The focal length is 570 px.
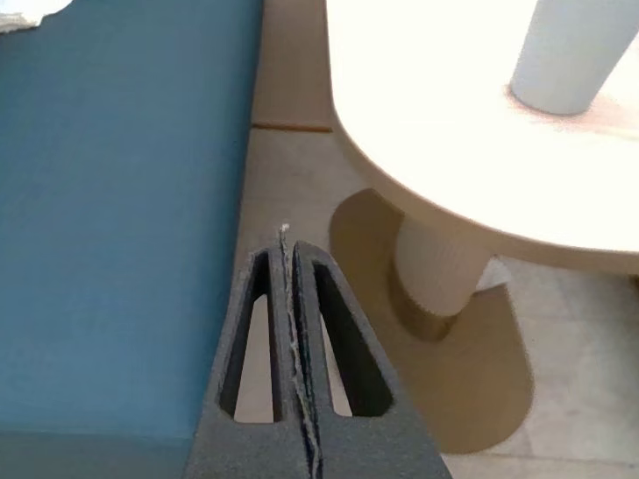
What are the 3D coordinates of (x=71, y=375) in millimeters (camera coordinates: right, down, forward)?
(-246, 135, 530)

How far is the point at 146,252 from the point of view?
66.0 centimetres

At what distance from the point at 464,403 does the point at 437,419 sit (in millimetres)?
64

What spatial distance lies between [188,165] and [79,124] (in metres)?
0.20

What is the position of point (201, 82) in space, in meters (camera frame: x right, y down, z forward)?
(-0.198, -0.260, 0.945)

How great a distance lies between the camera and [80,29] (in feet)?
3.42

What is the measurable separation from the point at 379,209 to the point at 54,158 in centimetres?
85.8

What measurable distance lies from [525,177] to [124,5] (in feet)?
3.30

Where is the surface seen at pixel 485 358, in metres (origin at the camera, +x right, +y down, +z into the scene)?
(0.326, 0.241, 1.187)

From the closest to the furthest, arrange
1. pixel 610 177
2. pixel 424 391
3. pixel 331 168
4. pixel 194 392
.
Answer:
pixel 610 177 → pixel 194 392 → pixel 424 391 → pixel 331 168

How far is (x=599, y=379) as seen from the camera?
1.22m

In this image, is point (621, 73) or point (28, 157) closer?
point (621, 73)

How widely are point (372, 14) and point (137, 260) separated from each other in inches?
14.27

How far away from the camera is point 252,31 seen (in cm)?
116.9

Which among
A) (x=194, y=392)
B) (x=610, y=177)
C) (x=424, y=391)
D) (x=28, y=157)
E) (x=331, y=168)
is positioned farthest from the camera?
(x=331, y=168)

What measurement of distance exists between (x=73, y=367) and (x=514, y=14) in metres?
0.54

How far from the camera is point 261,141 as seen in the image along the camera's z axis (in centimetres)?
165.1

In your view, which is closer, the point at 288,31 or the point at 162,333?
the point at 162,333

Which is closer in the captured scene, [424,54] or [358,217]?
[424,54]

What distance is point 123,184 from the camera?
2.437ft

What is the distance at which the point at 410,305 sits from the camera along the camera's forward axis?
116.7 cm

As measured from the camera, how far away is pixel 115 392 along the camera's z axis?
20.69 inches

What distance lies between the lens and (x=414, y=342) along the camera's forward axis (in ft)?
3.90
